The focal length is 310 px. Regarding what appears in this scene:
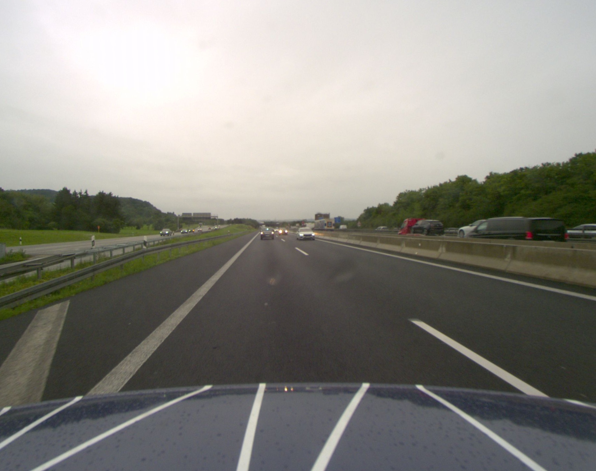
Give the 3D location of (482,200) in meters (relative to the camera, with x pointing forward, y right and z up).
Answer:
(67.35, 36.89, 7.20)

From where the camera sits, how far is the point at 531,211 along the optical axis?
55544 mm

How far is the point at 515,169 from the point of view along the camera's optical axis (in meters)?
63.9

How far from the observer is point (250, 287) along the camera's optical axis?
8430 mm

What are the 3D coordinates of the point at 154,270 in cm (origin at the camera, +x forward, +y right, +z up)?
(1190, -593, -145)

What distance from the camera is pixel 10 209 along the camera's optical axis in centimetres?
6550

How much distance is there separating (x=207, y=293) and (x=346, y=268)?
6053 millimetres

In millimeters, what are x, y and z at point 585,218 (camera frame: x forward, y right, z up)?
(47661, 39378, 2365)

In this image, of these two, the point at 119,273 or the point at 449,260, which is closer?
the point at 119,273

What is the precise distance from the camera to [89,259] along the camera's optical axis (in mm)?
12966

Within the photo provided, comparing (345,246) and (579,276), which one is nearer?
(579,276)

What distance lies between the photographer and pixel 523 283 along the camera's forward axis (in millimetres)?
8808

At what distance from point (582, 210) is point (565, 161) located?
47.9 ft

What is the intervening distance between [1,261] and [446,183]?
293 feet

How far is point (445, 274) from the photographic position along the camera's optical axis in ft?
34.3

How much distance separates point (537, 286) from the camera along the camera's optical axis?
8.52m

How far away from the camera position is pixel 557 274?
842 centimetres

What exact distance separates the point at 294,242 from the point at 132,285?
77.1ft

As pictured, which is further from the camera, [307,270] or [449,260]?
[449,260]

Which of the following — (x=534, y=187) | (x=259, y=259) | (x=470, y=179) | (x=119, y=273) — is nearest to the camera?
(x=119, y=273)

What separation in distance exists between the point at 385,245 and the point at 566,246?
875cm

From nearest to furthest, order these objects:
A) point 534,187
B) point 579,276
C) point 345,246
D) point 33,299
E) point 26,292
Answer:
1. point 33,299
2. point 26,292
3. point 579,276
4. point 345,246
5. point 534,187

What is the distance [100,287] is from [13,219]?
91434 millimetres
